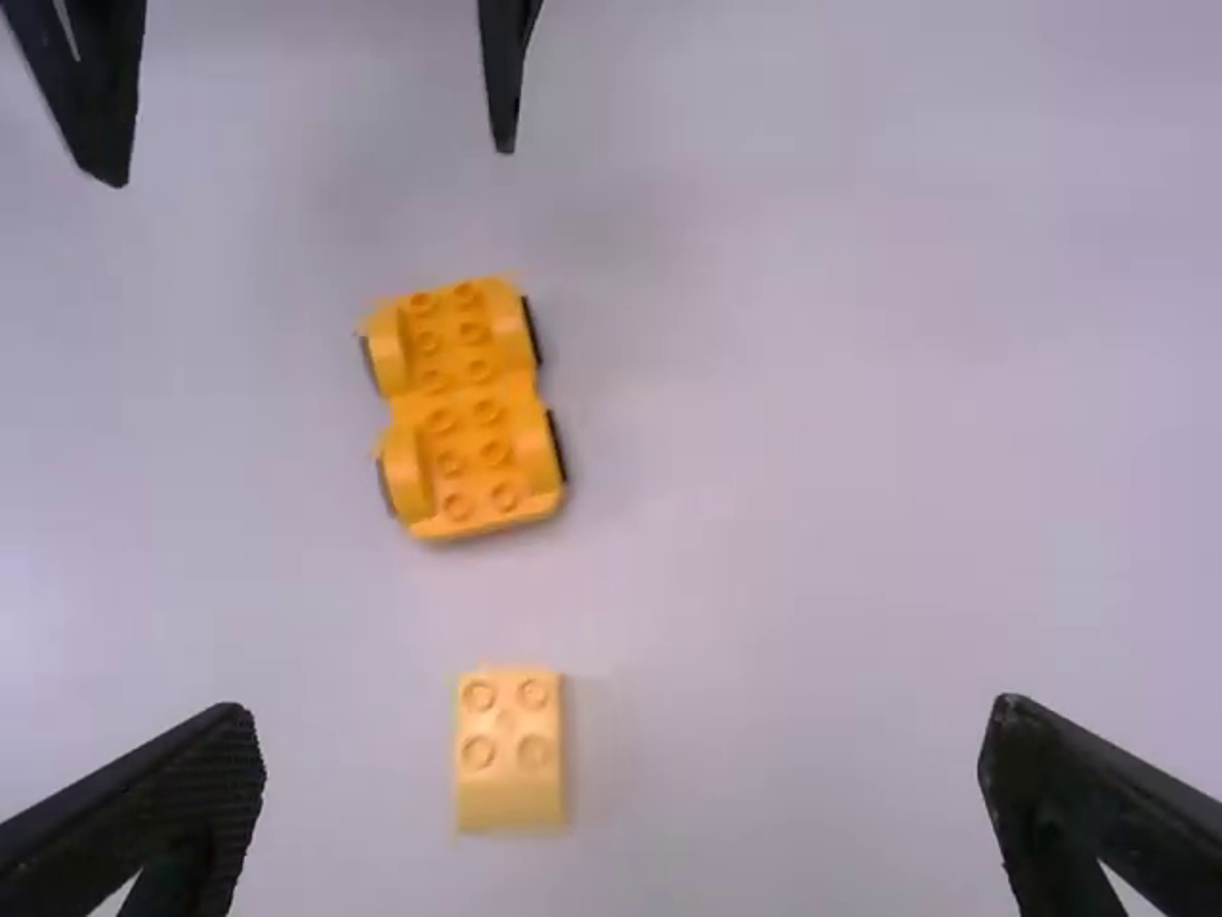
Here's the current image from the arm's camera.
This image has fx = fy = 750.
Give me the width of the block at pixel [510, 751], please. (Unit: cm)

Something like 3.3 centimeters.

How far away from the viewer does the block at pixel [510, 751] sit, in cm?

I'd say 22.0 centimeters.

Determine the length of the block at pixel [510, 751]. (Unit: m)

Around 0.046 meters long.

